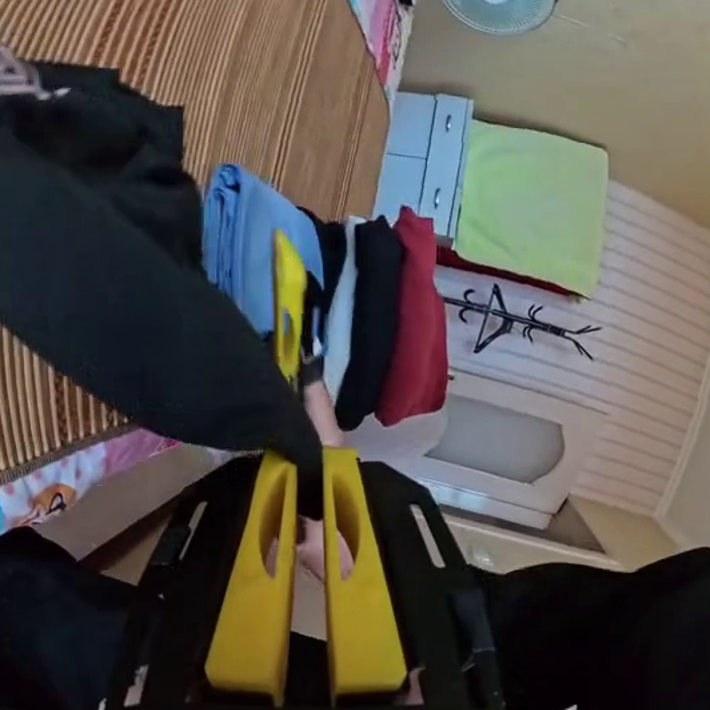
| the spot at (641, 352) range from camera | 238 cm |
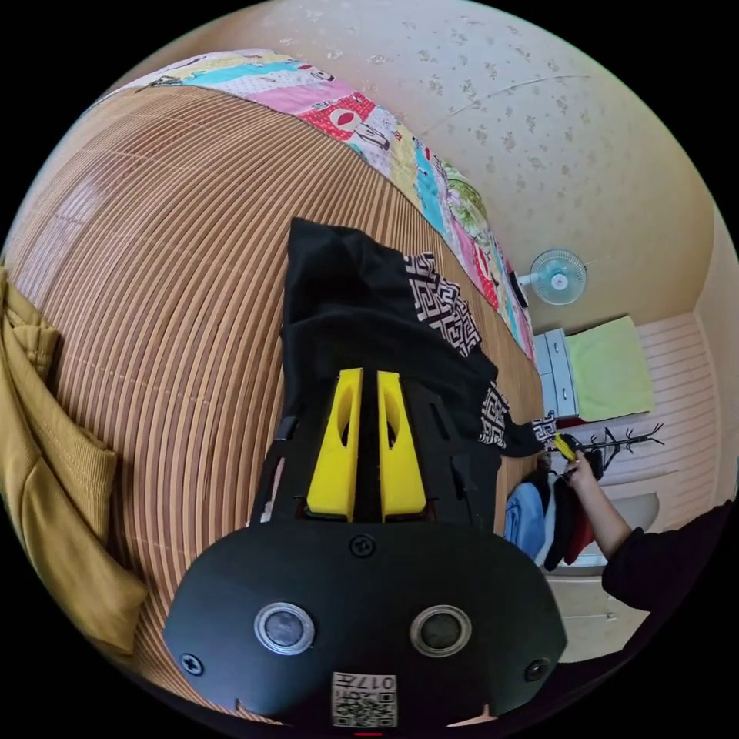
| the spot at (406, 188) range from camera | 38 cm |
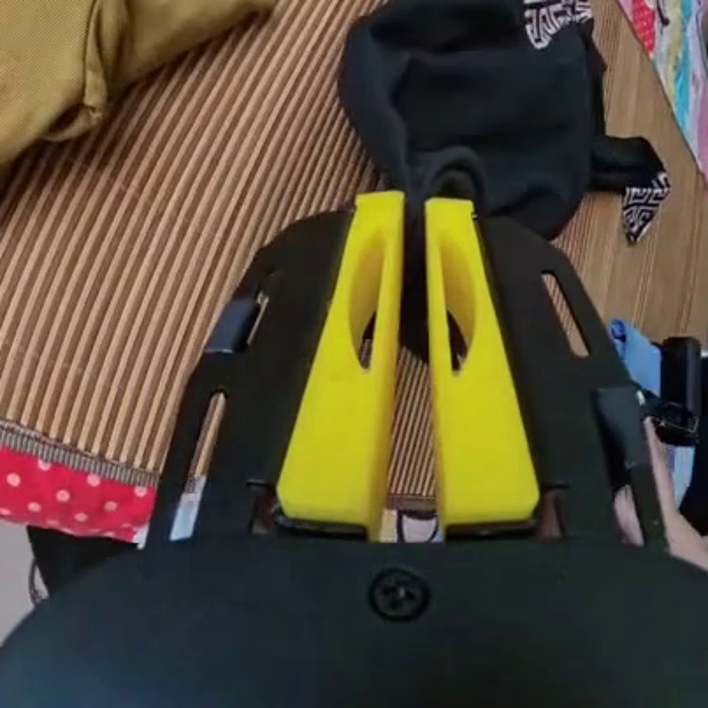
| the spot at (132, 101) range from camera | 26 cm |
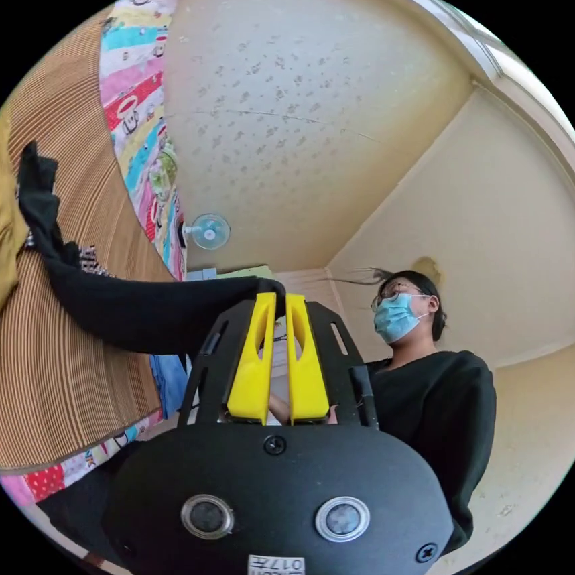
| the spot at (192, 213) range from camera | 176 cm |
